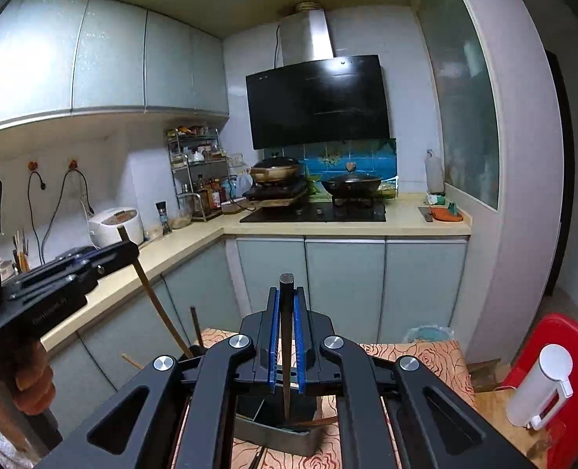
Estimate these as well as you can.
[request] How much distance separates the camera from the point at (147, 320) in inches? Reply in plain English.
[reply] The point at (147, 320) lies at roughly 29.8 inches from the camera.
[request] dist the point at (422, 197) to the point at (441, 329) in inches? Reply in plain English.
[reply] As the crow flies, the point at (422, 197) to the point at (441, 329) is 31.1 inches.
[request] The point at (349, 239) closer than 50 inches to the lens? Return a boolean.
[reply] True
